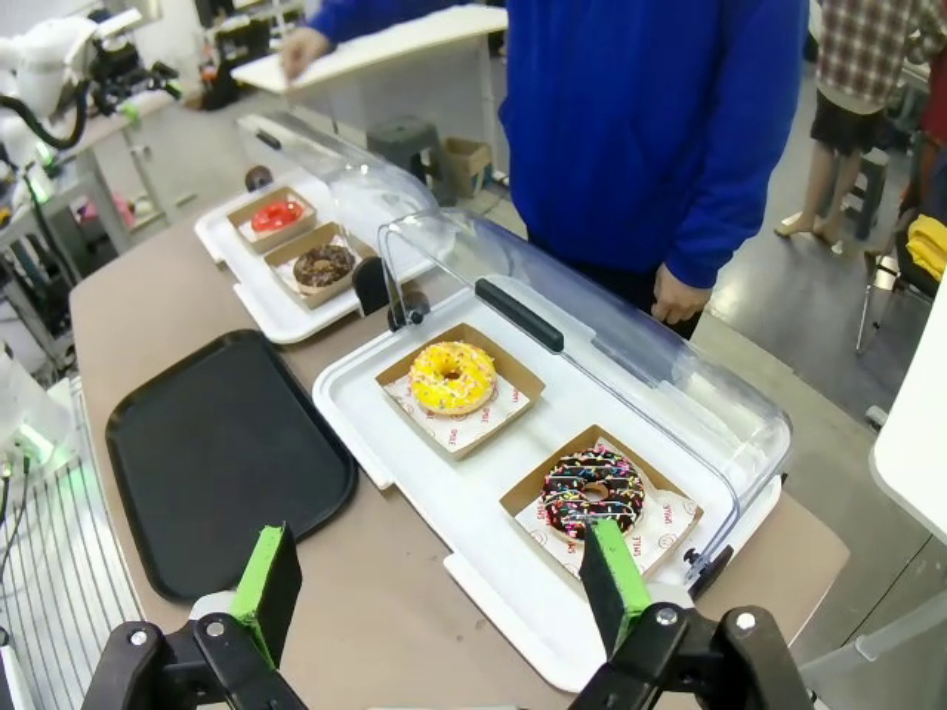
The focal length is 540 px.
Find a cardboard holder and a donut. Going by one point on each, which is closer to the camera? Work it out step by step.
Cardboard holder: pixel (508, 366), depth ≈ 59.9 cm
Donut: pixel (602, 472), depth ≈ 47.5 cm
Compare the depths: 47.5 < 59.9
Closer to the camera: donut
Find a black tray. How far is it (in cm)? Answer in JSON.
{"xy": [225, 451], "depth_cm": 57.9}
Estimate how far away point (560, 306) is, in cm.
48.9
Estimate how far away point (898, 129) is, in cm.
241.7
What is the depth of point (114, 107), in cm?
65.3
